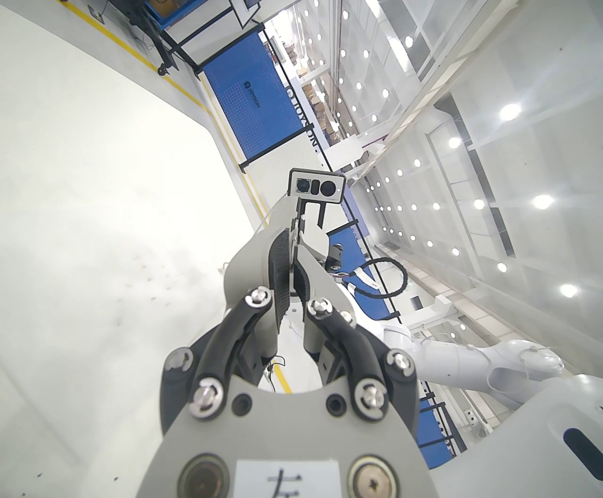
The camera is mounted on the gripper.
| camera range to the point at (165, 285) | 299 mm. |
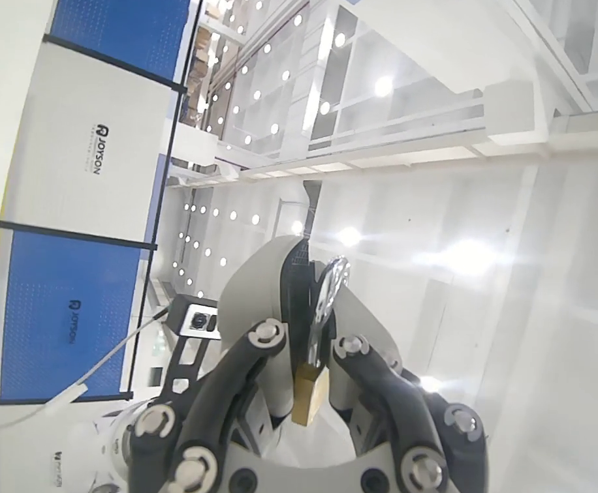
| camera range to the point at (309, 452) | 8191 mm. |
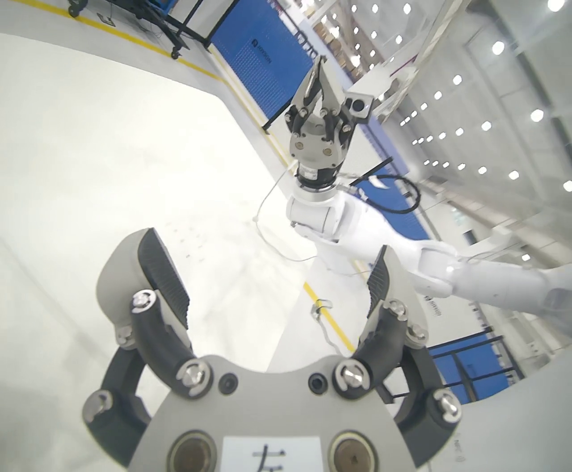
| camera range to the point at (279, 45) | 2561 mm. |
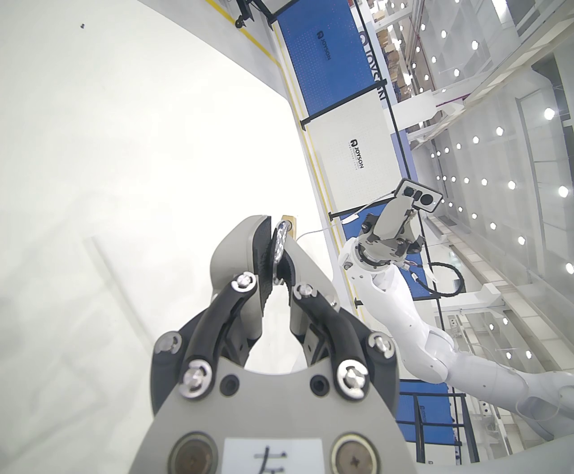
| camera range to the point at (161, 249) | 215 mm. |
